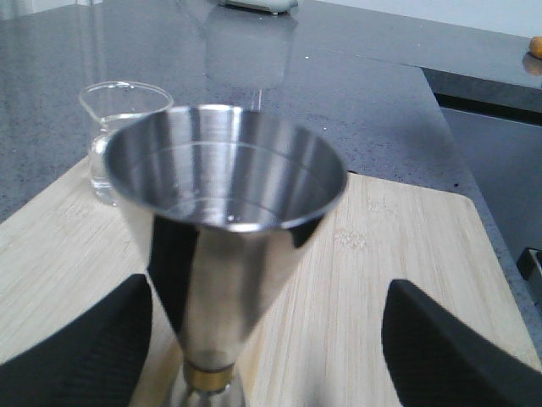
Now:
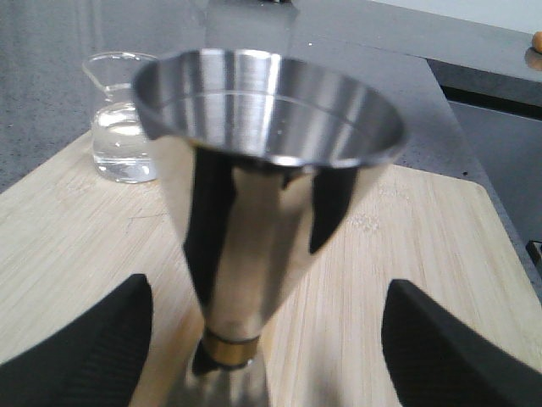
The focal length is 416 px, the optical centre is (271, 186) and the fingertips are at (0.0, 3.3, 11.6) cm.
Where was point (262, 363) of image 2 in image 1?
[240, 386]
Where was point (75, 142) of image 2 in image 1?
[75, 167]
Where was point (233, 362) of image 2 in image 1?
[211, 387]
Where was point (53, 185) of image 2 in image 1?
[53, 211]
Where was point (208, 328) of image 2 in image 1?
[186, 359]
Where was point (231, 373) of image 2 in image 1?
[210, 398]
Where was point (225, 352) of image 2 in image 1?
[203, 379]
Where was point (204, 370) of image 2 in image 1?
[186, 394]
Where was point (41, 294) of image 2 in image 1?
[41, 320]
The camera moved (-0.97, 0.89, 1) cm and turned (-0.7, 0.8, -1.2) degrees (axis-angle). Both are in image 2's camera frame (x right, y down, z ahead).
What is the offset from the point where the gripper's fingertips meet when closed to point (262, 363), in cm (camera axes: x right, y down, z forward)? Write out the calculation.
Same point in image 1: (240, 386)
Lens distortion: small
With the camera's turn undone = (240, 386) rotated by (0.7, -0.8, 1.2) degrees = (230, 379)
Parallax in x = 230 − 262 = -32 px
Pixels from centre = 230 − 271 = -41 px
Depth = (focal length × move right − pixels from centre × move ahead) ÷ parallax = (416 × (-0.97) − (-41) × 1) ÷ (-32) = (-403.52 − (-41)) ÷ (-32) = -362.52 ÷ (-32) = 11.3 cm
Right of the camera = (x − centre x) × depth ÷ focal length = (262 − 271) × 11.3 ÷ 416 = -0.2 cm
Down from the camera = (y − centre y) × depth ÷ focal length = (363 − 186) × 11.3 ÷ 416 = 4.8 cm
Offset = (right, down, depth) − fingertips = (-0.2, 4.8, 11.3) − (0.0, 3.3, 11.6) = (-0.2, 1.5, -0.3) cm
Would the fingertips close on that exact spot? maybe
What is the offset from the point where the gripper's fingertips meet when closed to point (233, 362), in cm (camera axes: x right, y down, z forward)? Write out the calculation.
Same point in image 1: (211, 387)
Lens distortion: small
With the camera's turn undone = (211, 387) rotated by (0.7, -0.8, 1.2) degrees = (201, 380)
Parallax in x = 201 − 233 = -32 px
Pixels from centre = 201 − 271 = -70 px
Depth = (focal length × move right − pixels from centre × move ahead) ÷ parallax = (416 × (-0.97) − (-70) × 1) ÷ (-32) = (-403.52 − (-70)) ÷ (-32) = -333.52 ÷ (-32) = 10.4 cm
Right of the camera = (x − centre x) × depth ÷ focal length = (233 − 271) × 10.4 ÷ 416 = -0.9 cm
Down from the camera = (y − centre y) × depth ÷ focal length = (362 − 186) × 10.4 ÷ 416 = 4.4 cm
Offset = (right, down, depth) − fingertips = (-0.9, 4.4, 10.4) − (0.0, 3.3, 11.6) = (-0.9, 1.1, -1.2) cm
Would the fingertips close on that exact spot? yes
